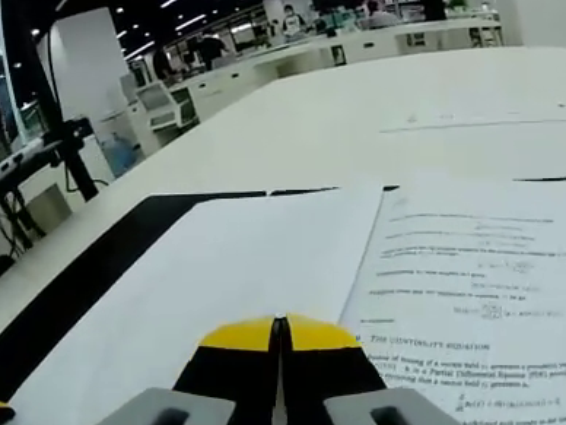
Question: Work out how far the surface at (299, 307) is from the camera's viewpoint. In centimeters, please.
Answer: ~14.6 centimeters

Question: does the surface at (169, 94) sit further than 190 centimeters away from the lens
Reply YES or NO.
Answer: YES

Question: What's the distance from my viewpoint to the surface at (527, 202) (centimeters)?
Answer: ~14.4 centimeters

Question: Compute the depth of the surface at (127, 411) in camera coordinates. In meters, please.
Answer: ~0.050 meters

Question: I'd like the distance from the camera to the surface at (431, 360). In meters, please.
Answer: ~0.099 meters

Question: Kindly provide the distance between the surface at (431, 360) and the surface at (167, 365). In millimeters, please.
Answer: ~122 millimeters

